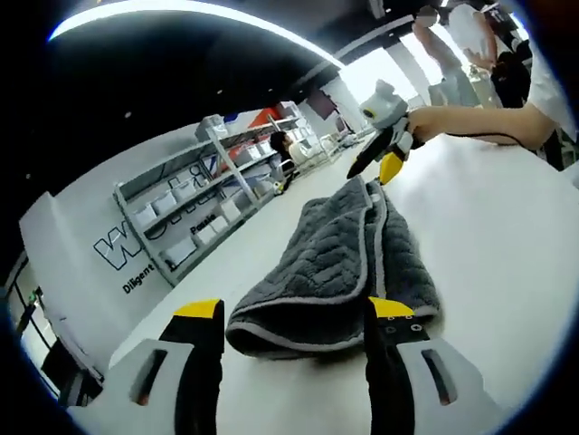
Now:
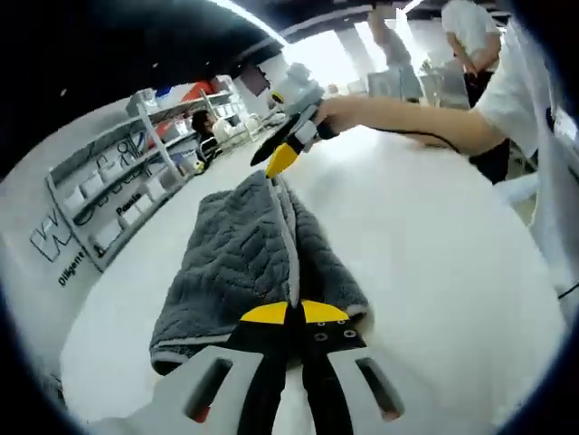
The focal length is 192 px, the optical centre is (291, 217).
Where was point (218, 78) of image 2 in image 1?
[283, 104]
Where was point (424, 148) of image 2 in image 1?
[496, 147]
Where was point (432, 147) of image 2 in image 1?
[503, 146]
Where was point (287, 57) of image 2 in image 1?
[344, 79]
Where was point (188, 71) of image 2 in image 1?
[252, 98]
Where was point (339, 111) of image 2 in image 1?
[424, 121]
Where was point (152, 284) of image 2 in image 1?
[240, 287]
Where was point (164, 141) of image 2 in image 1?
[237, 165]
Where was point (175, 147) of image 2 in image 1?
[249, 171]
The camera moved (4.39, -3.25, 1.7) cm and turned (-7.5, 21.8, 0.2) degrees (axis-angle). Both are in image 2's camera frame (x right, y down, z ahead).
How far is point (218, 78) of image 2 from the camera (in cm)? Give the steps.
Match in image 1: (283, 104)
Lens distortion: too large to triangulate
Estimated depth ≈ 412.2 cm
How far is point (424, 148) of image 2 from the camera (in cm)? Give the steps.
Match in image 1: (496, 147)
Lens distortion: too large to triangulate
Estimated depth ≈ 25.4 cm
